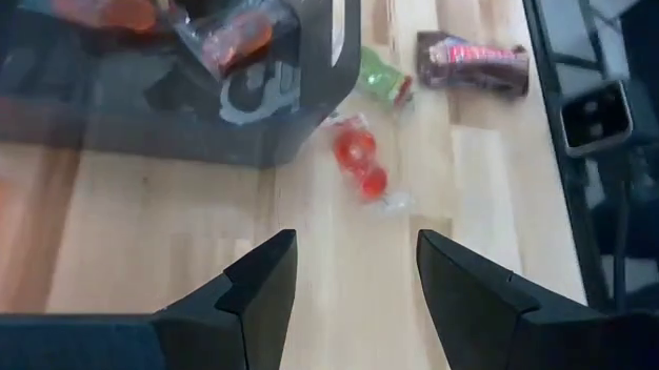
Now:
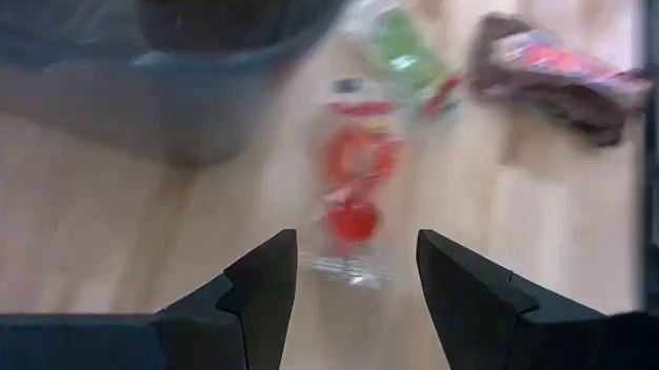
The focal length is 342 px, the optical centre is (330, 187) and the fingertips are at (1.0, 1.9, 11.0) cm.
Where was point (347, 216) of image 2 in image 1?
[364, 180]
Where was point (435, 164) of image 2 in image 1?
[409, 135]
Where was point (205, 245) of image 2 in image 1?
[291, 210]
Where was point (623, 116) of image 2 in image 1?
[519, 76]
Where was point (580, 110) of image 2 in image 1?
[493, 79]
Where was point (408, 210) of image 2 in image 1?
[401, 168]
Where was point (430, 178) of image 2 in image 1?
[408, 145]
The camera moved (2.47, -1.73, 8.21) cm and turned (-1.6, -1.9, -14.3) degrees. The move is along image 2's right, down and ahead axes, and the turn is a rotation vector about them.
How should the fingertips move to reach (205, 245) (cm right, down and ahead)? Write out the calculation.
Same point in image 1: (291, 210)
Lens distortion: small
Corrected for the turn = (291, 210) rotated by (1.6, 1.9, 14.3) degrees = (299, 192)
Shift in x = 299 − 205 = 94 px
Pixels from centre = 299 − 330 = -31 px
Depth = (focal length × move right − pixels from centre × move ahead) / shift = (342 × 2.47 − (-31) × 8.21) / 94 = (844.74 − (-254.51)) / 94 = 1099.25 / 94 = 11.7 cm
Right of the camera = (x − centre x) × depth / focal length = (205 − 330) × 11.7 / 342 = -4.3 cm
Down from the camera = (y − centre y) × depth / focal length = (245 − 187) × 11.7 / 342 = 2.0 cm
From the fingertips = (right, down, depth) − fingertips = (-4.3, 2.0, 11.7) − (1.0, 1.9, 11.0) = (-5.3, 0.1, 0.7) cm
Between the fingers? no
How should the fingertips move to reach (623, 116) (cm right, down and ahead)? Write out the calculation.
Same point in image 1: (519, 76)
Lens distortion: small
Corrected for the turn = (519, 76) rotated by (1.6, 1.9, 14.3) degrees = (559, 116)
Shift in x = 559 − 623 = -64 px
Pixels from centre = 559 − 330 = 229 px
Depth = (focal length × move right − pixels from centre × move ahead) / shift = (342 × 2.47 − 229 × 8.21) / (-64) = (844.74 − 1880.09) / (-64) = -1035.35 / (-64) = 16.2 cm
Right of the camera ≈ 14.1 cm
Down from the camera ≈ -3.5 cm
From the fingertips = (right, down, depth) − fingertips = (14.1, -3.5, 16.2) − (1.0, 1.9, 11.0) = (13.1, -5.4, 5.2) cm
Between the fingers? no
